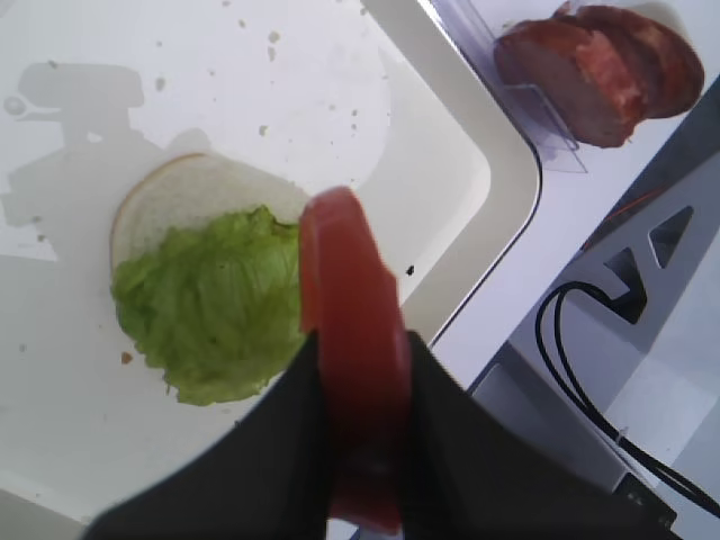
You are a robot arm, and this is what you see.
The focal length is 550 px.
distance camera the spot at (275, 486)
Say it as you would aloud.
Sixty-three millimetres.
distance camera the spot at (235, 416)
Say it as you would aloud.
Two hundred forty-three millimetres.
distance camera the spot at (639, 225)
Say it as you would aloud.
Four hundred nineteen millimetres.
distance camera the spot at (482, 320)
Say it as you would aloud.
Two hundred ninety millimetres.
